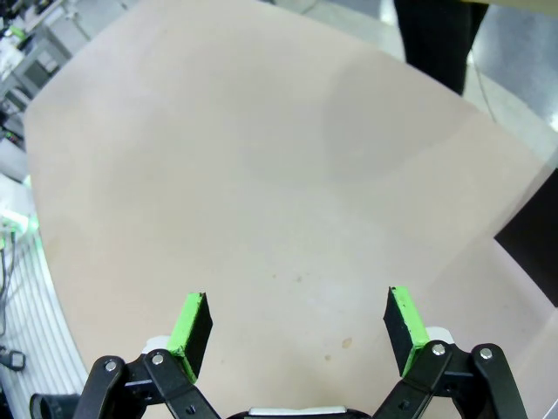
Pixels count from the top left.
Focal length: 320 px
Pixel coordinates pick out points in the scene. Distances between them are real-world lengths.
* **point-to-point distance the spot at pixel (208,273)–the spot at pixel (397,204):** 21.7 centimetres
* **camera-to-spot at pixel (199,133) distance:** 42.7 centimetres
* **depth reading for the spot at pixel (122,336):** 34.2 centimetres
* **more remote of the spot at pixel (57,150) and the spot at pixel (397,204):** The spot at pixel (57,150)
